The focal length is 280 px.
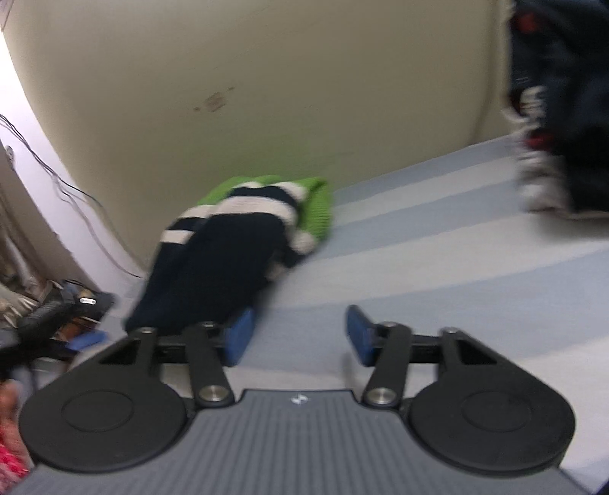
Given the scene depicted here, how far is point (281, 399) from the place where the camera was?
60mm

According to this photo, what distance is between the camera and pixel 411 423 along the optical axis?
0.051 m

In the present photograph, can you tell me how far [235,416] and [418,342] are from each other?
0.215ft

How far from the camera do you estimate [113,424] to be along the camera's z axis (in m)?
0.042

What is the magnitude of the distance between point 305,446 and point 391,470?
0.017m

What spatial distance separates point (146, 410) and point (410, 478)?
0.182 feet

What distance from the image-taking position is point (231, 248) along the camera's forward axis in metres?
0.212

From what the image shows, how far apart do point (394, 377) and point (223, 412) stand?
0.142 ft

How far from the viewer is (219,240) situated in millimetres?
212

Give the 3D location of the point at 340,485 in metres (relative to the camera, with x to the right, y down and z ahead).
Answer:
(0.005, 0.036, 0.036)

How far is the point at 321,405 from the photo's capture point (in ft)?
0.190

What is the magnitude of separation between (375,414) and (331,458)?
1.6 cm

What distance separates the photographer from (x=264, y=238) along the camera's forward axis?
0.214 metres

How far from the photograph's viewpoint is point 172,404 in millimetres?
53

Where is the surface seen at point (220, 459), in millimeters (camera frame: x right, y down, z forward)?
(-16, 35, 41)

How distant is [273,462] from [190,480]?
0.015 metres

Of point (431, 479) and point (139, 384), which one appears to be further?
point (139, 384)

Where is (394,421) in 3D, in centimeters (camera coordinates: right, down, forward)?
(1.8, 3.2, 5.1)

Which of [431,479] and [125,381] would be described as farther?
[125,381]

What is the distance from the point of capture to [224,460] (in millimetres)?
41
